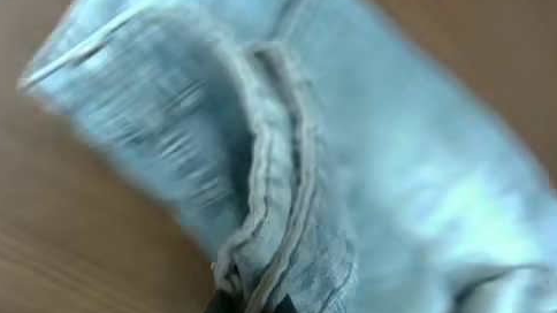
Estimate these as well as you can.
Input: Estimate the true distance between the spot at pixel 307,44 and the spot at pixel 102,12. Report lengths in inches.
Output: 4 inches.
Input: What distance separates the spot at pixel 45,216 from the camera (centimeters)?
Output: 17 centimeters.
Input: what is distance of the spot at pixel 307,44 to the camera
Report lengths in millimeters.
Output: 226 millimeters.
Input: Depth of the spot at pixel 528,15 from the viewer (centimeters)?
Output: 35 centimeters.
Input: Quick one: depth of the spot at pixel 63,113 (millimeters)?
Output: 169 millimeters.
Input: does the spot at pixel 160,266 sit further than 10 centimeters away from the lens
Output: Yes.
